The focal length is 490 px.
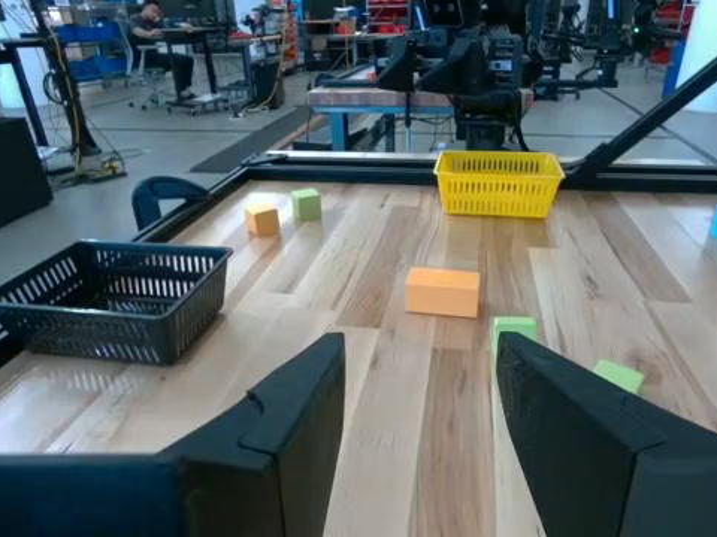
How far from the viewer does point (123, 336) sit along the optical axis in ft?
1.153

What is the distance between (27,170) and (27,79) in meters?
1.468

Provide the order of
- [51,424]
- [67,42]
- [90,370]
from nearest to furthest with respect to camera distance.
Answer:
[51,424] → [90,370] → [67,42]

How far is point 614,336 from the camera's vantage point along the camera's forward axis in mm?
370

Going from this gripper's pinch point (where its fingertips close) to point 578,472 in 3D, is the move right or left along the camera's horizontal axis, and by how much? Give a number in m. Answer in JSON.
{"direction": "right", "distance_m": 0.017}

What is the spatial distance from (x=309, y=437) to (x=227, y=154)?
453.3cm

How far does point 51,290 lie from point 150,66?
527.3 cm

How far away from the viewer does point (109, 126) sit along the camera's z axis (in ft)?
17.118

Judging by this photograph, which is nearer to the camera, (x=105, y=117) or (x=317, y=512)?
(x=317, y=512)

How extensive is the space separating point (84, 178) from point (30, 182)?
2.237 feet

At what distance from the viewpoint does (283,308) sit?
0.432 metres

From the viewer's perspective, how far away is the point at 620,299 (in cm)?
41.7

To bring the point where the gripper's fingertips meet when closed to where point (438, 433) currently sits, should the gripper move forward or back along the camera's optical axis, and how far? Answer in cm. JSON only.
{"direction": "forward", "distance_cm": 18.5}

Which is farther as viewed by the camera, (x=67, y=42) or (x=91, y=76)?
(x=91, y=76)

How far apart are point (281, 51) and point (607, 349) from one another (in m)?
4.929

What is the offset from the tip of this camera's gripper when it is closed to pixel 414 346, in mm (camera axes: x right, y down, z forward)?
(28, 41, 264)

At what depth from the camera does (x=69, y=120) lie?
4487 millimetres

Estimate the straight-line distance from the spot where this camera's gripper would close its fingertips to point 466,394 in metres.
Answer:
0.230

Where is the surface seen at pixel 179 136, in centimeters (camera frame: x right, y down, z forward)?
(-177.1, -131.8, 492.1)

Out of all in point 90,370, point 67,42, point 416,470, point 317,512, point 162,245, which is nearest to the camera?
point 317,512

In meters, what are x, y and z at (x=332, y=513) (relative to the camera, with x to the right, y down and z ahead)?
(-0.013, 0.128, 0.250)

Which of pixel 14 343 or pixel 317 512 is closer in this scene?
pixel 317 512

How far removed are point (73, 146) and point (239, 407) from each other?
5187 millimetres

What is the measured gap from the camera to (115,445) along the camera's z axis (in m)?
0.300

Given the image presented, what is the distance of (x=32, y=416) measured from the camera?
32.7 centimetres

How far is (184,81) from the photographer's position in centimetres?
513.9

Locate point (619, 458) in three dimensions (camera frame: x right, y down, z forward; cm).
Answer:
(3.3, 2.4, 5.9)
